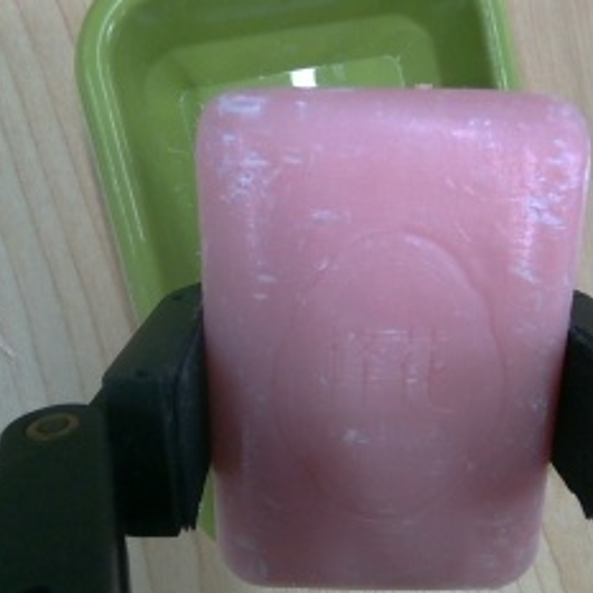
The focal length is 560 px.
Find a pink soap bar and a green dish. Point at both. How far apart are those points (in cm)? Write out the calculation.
Pink soap bar: pixel (390, 199), depth ≈ 6.3 cm
Green dish: pixel (171, 52), depth ≈ 12.0 cm
Gap across the image ≈ 6.1 cm
Depth gap = 12.0 − 6.3 = 5.7 cm
Distance = √(gap across the image² + depth gap²) = √(6.1² + 5.7²) = 8.3 cm
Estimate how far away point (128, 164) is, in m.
0.111
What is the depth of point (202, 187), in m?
0.065
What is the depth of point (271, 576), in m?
0.079
